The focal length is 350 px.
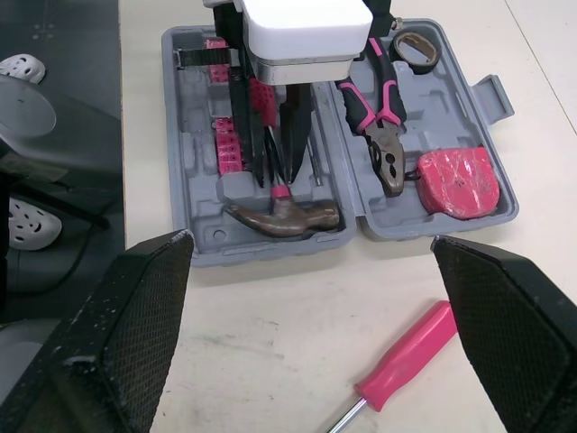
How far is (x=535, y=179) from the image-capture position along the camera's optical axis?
290mm

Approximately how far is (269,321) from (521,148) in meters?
0.258

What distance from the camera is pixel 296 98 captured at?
0.216 meters

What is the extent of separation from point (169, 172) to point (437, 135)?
206 millimetres

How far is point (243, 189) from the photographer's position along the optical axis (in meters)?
0.241

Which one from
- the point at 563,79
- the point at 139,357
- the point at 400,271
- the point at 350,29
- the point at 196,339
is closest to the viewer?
the point at 139,357

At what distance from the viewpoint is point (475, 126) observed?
28.3 cm

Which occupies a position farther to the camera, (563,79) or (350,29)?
(563,79)

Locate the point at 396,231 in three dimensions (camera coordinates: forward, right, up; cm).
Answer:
(24.3, 7.4, -0.9)

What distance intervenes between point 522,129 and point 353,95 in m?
0.158

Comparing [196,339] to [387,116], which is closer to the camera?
[196,339]

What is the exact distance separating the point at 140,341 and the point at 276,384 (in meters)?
0.174

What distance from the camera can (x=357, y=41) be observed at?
0.449 ft

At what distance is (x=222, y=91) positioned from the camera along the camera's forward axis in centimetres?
26.9

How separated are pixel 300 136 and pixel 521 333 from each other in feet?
0.591

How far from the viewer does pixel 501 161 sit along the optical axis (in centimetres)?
29.4

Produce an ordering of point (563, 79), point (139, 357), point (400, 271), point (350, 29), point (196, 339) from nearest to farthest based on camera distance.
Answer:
1. point (139, 357)
2. point (350, 29)
3. point (196, 339)
4. point (400, 271)
5. point (563, 79)

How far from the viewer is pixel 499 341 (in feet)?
0.235

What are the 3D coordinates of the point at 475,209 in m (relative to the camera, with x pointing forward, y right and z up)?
(0.252, 0.134, 0.006)

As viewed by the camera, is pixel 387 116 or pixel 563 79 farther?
pixel 563 79

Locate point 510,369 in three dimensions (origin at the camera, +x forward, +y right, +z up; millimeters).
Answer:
(68, 43, -30)

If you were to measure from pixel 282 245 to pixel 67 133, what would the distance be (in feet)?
0.933

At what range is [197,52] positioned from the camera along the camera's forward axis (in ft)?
0.708
